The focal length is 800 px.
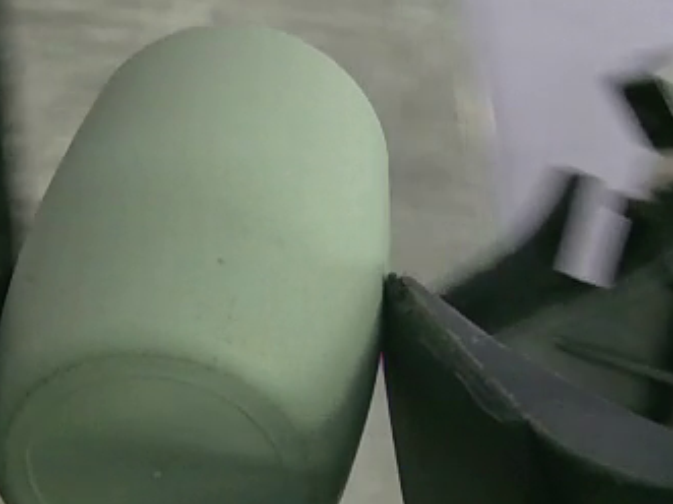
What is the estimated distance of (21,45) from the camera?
426 millimetres

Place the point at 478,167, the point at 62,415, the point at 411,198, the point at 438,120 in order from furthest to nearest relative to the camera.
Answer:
1. the point at 478,167
2. the point at 438,120
3. the point at 411,198
4. the point at 62,415

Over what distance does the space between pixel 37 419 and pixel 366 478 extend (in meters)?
0.567

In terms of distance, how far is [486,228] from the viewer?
2.696 feet

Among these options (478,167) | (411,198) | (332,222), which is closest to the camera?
(332,222)

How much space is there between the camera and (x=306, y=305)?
0.114 metres

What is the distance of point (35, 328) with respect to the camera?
107 mm

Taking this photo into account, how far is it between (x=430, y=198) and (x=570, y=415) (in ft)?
2.173

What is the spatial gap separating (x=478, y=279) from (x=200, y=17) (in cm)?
27.9

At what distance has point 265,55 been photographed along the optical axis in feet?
0.487

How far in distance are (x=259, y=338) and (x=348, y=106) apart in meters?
0.063

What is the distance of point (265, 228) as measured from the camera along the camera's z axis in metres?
0.118

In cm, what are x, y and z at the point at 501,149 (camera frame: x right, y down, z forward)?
(17.5, -11.2, 88.2)

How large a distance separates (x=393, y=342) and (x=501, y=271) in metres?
0.258

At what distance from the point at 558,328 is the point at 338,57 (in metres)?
0.404

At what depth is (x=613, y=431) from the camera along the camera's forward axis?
8.4 cm

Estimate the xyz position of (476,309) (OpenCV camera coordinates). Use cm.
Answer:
(6.4, 2.6, 38.5)

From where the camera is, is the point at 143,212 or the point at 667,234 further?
the point at 667,234

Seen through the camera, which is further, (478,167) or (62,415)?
(478,167)

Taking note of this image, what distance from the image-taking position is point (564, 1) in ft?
2.665

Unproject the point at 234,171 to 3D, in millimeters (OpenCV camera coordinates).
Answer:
(-16, -12, 122)

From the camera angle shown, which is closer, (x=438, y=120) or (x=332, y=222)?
(x=332, y=222)

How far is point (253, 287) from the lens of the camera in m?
0.110
